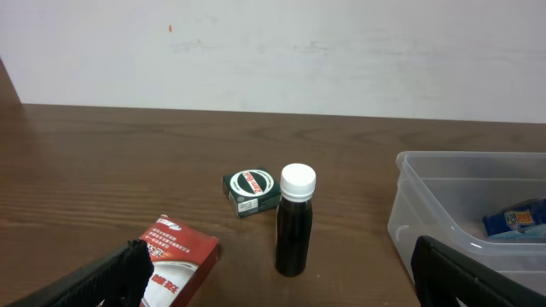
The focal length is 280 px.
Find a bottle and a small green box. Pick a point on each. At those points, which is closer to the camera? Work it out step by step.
Bottle: pixel (299, 177), depth ≈ 22.9 cm
Small green box: pixel (251, 188), depth ≈ 34.9 cm
Compare the depths: 22.9 < 34.9
Answer: bottle
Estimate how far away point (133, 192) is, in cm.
37.4
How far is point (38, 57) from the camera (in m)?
0.563
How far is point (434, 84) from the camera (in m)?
0.583
